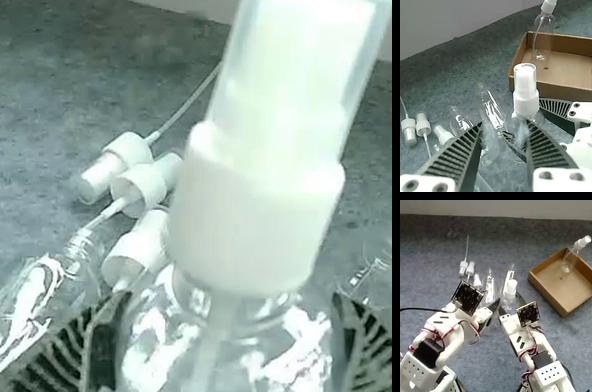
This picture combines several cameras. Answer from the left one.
depth at the point at 99,197 ... 29.6 cm.
depth at the point at 44,21 ... 46.2 cm.
depth at the point at 350,249 ... 28.0 cm.
depth at the point at 150,254 ... 24.8 cm.
depth at the point at 38,41 ... 43.7 cm.
